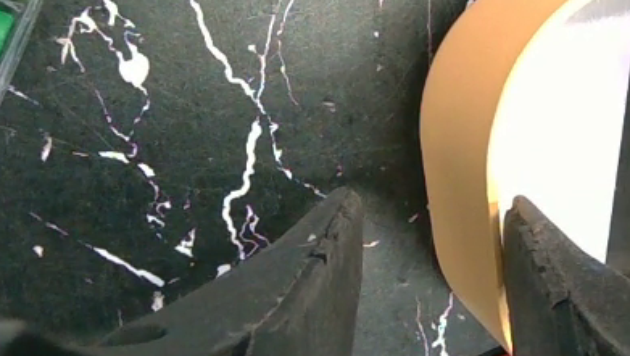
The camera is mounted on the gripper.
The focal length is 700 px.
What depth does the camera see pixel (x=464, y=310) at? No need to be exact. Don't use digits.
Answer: Eight inches.
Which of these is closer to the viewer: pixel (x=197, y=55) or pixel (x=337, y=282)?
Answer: Pixel (x=337, y=282).
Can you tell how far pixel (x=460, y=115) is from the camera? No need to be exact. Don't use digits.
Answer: Six inches.
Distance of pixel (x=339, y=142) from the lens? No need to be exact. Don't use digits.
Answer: Seven inches.
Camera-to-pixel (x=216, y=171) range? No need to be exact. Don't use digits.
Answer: Six inches.
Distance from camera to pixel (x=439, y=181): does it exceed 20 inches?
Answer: No.
